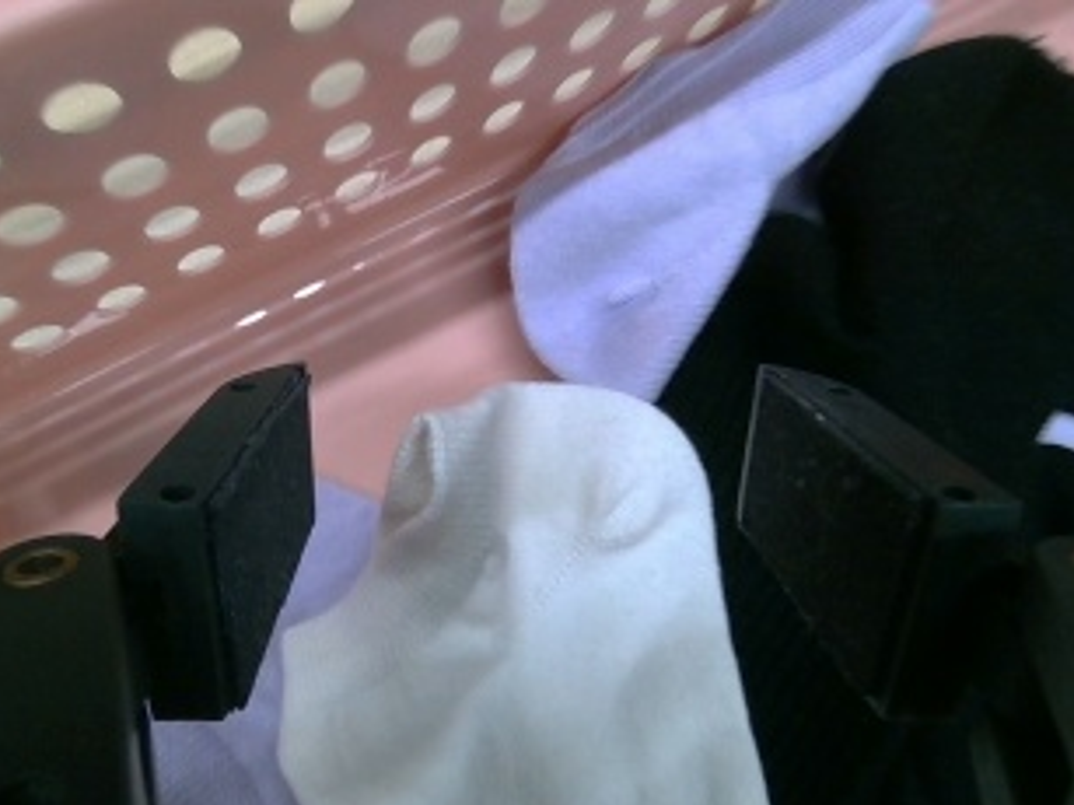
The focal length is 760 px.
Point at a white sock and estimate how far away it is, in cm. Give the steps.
Location: (516, 708)
Endpoints: (334, 612), (722, 612)
Size in pixels = 722 − 334 = 388 px
Physical size ≈ 6.9 cm
Depth = focal length × physical size ÷ size in pixels = 760 × 6.9 ÷ 388 = 13.5 cm
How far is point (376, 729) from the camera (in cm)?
12.4
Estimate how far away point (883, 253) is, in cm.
13.2
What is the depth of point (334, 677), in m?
0.127
